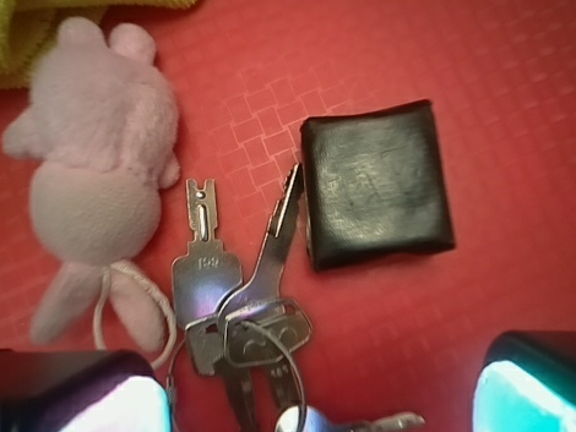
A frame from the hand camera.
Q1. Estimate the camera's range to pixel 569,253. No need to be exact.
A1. 6 inches

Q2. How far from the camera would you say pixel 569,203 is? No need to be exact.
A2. 6 inches

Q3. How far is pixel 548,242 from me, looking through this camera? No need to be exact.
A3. 6 inches

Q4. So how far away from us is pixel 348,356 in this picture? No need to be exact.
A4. 5 inches

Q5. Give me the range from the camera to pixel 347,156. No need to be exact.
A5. 5 inches

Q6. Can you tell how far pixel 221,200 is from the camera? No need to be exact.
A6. 6 inches

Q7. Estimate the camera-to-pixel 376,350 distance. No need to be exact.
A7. 5 inches

